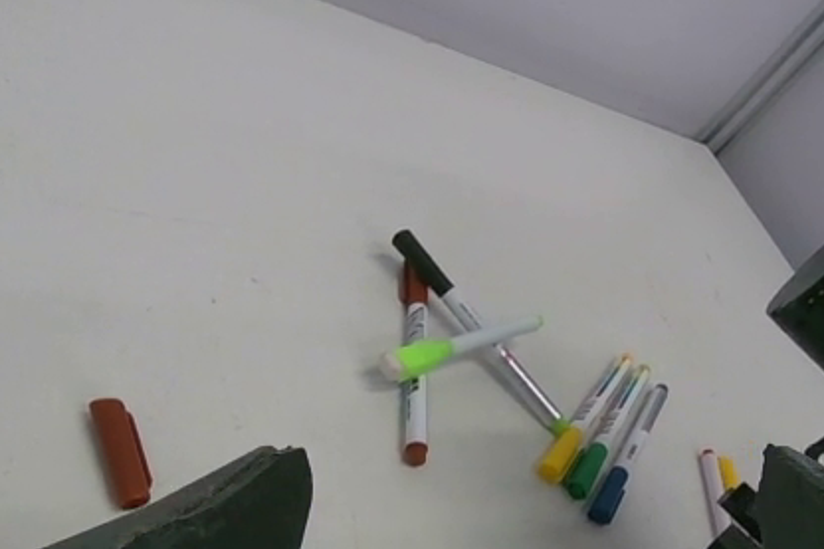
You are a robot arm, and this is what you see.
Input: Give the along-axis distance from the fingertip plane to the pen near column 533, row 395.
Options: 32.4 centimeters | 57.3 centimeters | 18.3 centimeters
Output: 18.3 centimeters
